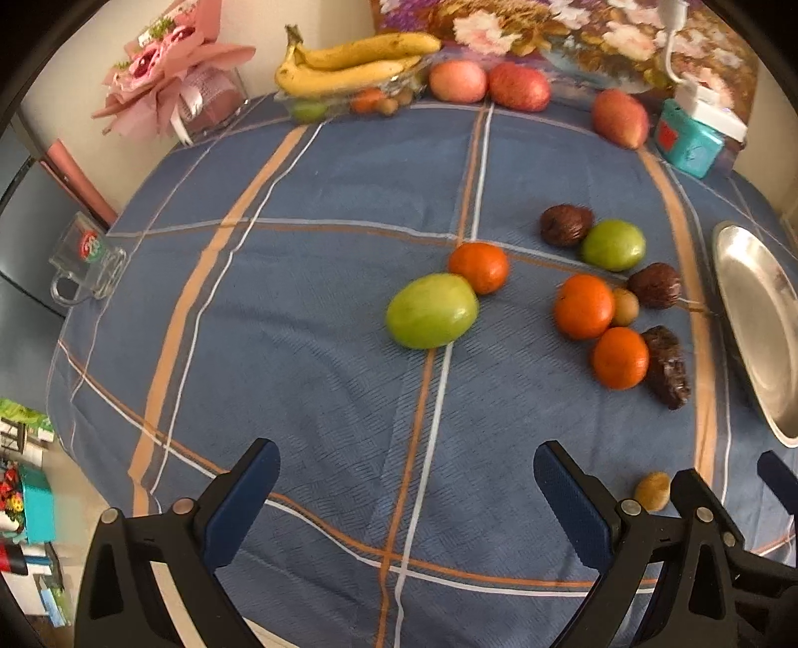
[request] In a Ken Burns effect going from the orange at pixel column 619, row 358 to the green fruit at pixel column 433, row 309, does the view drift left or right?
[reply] left
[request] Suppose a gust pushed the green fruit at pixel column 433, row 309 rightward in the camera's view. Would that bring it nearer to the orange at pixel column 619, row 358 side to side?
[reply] yes
